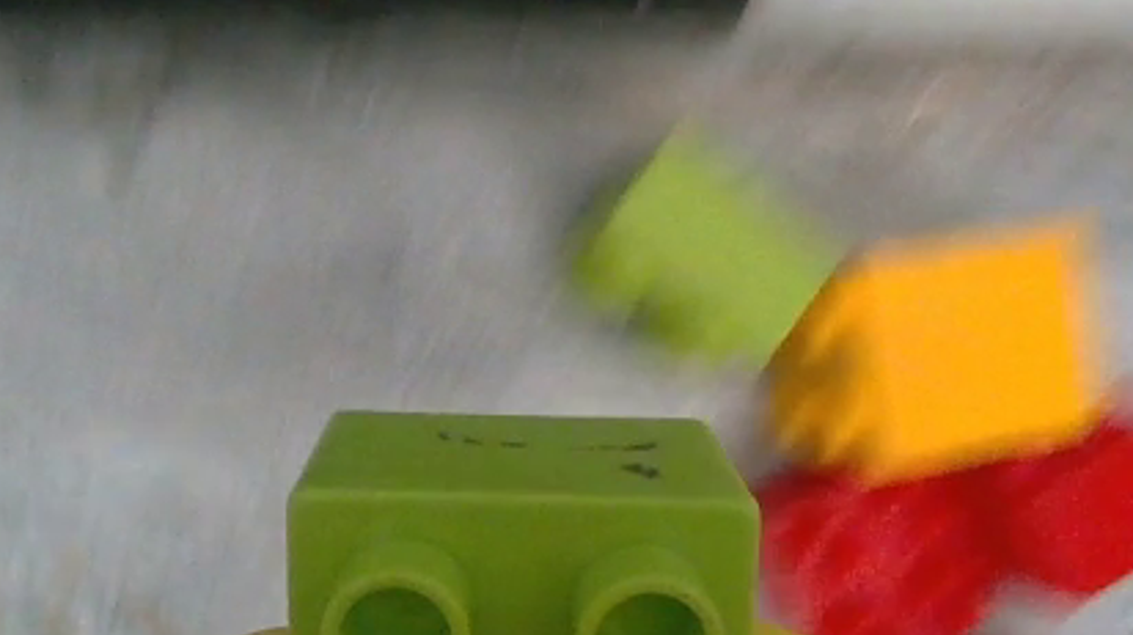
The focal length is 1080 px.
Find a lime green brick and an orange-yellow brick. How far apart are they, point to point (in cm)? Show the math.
Lime green brick: pixel (523, 586), depth ≈ 7.1 cm
Orange-yellow brick: pixel (944, 353), depth ≈ 16.3 cm
Gap in the image plane ≈ 6.7 cm
Depth gap = 16.3 - 7.1 = 9.2 cm
Straight-line distance = √(gap in the image plane² + depth gap²) = √(6.7² + 9.2²) = 11.4 cm
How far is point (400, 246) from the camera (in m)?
0.181
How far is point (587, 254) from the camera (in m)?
0.163
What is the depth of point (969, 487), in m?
0.172
